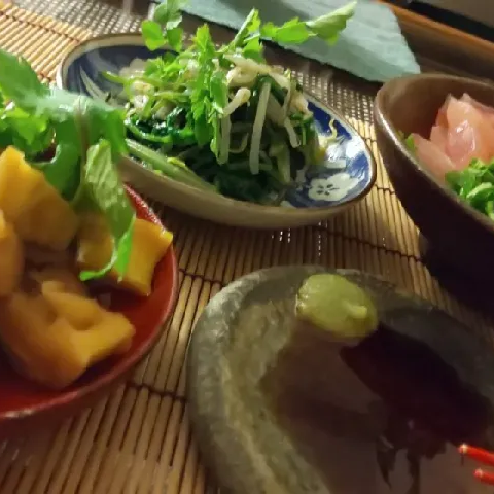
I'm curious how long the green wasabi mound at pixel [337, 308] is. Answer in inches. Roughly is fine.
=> That's around 1 inch.
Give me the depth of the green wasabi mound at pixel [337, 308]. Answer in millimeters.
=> 315 millimeters, roughly.
